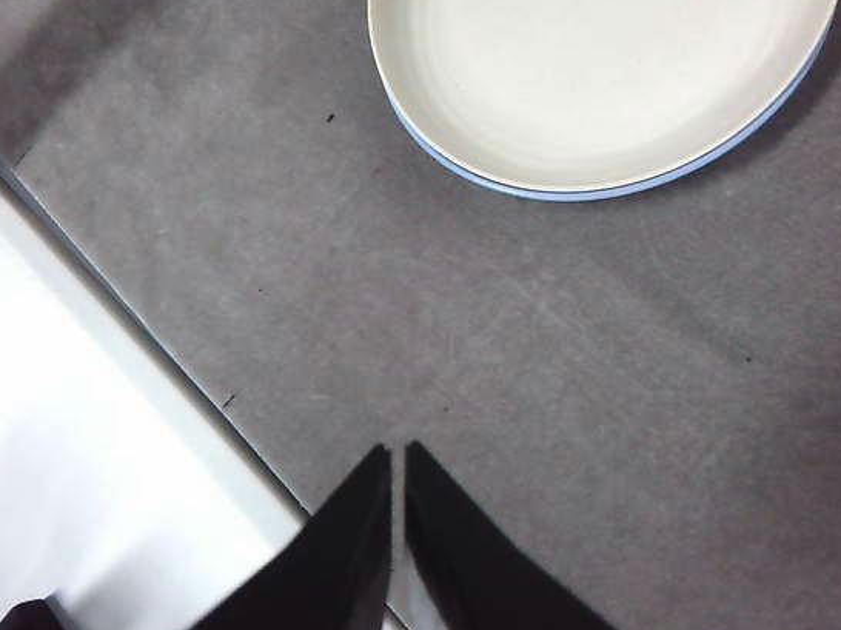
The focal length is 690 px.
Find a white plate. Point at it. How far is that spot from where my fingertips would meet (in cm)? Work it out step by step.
Where the fingertips would meet: pixel (399, 466), depth ≈ 12.3 cm
White plate: pixel (561, 63), depth ≈ 32.7 cm
Ahead = object depth − fingertip depth = 32.7 − 12.3 = 20.4 cm
Right of the fingertips ≈ 7.7 cm
Down from the fingertips ≈ -14.1 cm
Distance = √(ahead² + right² + down²) = √(20.4² + 7.7² + (-14.1)²) = 26.0 cm
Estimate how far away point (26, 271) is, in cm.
41.2
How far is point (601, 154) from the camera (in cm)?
30.9
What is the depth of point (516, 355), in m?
0.313
